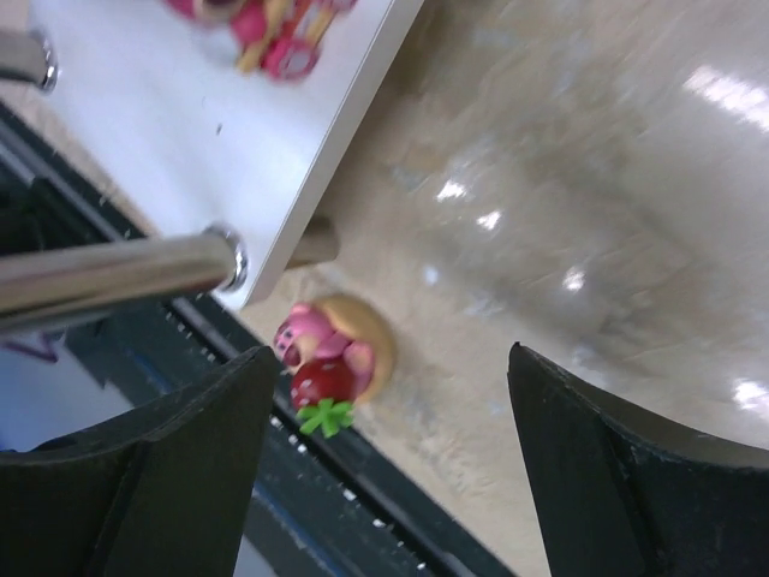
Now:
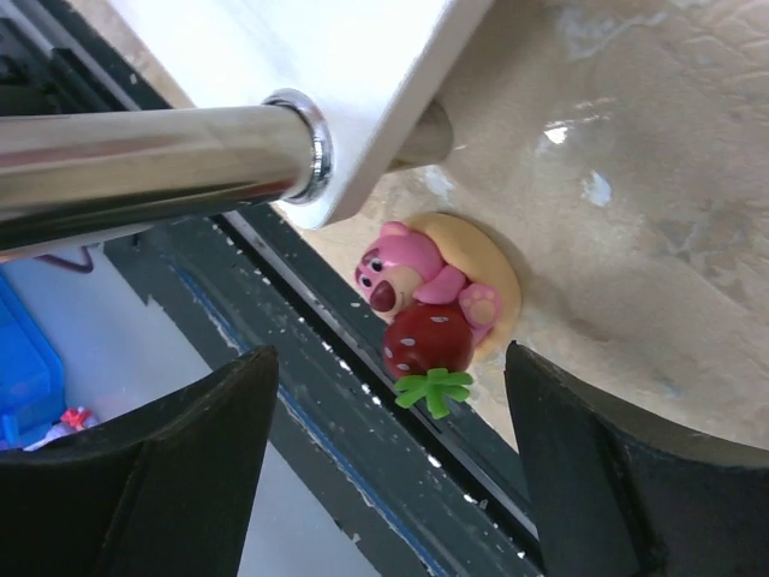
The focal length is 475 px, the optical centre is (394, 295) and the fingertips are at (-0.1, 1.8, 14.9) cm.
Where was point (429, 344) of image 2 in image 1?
[322, 383]
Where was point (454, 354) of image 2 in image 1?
[340, 390]
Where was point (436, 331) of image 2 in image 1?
[327, 374]
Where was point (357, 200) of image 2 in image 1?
[267, 288]
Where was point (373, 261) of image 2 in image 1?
[285, 331]
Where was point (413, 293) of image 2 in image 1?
[313, 351]
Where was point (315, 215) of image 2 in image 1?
[239, 299]
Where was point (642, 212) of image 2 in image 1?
[457, 287]
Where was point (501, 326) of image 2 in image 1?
[379, 372]
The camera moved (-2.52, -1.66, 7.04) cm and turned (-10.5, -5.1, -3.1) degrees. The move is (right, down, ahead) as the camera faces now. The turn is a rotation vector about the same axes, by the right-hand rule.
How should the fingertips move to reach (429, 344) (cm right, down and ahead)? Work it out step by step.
In image 1: (322, 383)
Lens distortion: small
With the camera's turn undone = (322, 383) rotated by (10.5, 5.1, 3.1) degrees = (363, 292)
Shift in x = 363 - 429 = -66 px
Pixels from centre = 363 - 394 = -31 px
Depth = (focal length * move right - pixels from centre * move ahead) / shift = (475 * (-2.52) - (-31) * 7.04) / (-66) = (-1197 - (-218.24)) / (-66) = -978.76 / (-66) = 14.8 cm
Right of the camera = (x - centre x) * depth / focal length = (429 - 394) * 14.8 / 475 = 1.1 cm
Down from the camera = (y - centre y) * depth / focal length = (344 - 295) * 14.8 / 475 = 1.5 cm
From the fingertips = (right, down, depth) - fingertips = (1.1, 1.5, 14.8) - (-0.1, 1.8, 14.9) = (1.2, -0.3, -0.1) cm
Between the fingers? yes
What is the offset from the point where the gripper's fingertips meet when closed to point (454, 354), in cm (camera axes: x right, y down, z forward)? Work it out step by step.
In image 1: (340, 390)
Lens distortion: small
With the camera's turn undone = (340, 390) rotated by (10.5, 5.1, 3.1) degrees = (381, 300)
Shift in x = 381 - 454 = -73 px
Pixels from centre = 381 - 394 = -13 px
Depth = (focal length * move right - pixels from centre * move ahead) / shift = (475 * (-2.52) - (-13) * 7.04) / (-73) = (-1197 - (-91.52)) / (-73) = -1105.48 / (-73) = 15.1 cm
Right of the camera = (x - centre x) * depth / focal length = (454 - 394) * 15.1 / 475 = 1.9 cm
Down from the camera = (y - centre y) * depth / focal length = (354 - 295) * 15.1 / 475 = 1.9 cm
From the fingertips = (right, down, depth) - fingertips = (1.9, 1.9, 15.1) - (-0.1, 1.8, 14.9) = (2.0, 0.1, 0.2) cm
Between the fingers? maybe
